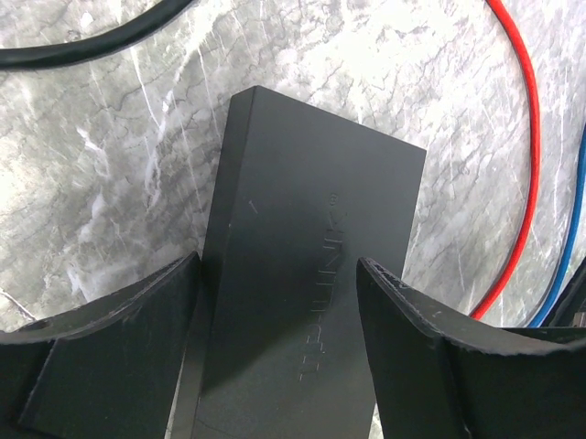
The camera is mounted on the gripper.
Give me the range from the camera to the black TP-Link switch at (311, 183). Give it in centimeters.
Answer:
Roughly 14.8 centimeters
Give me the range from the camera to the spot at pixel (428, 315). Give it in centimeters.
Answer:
Roughly 8.6 centimeters
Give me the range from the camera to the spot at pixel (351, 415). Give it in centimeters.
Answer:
Roughly 17.7 centimeters
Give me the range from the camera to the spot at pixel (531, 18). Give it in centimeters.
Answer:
Roughly 26.3 centimeters
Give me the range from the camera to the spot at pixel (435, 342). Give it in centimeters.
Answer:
Roughly 6.8 centimeters
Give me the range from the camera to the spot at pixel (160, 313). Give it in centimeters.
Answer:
Roughly 10.7 centimeters
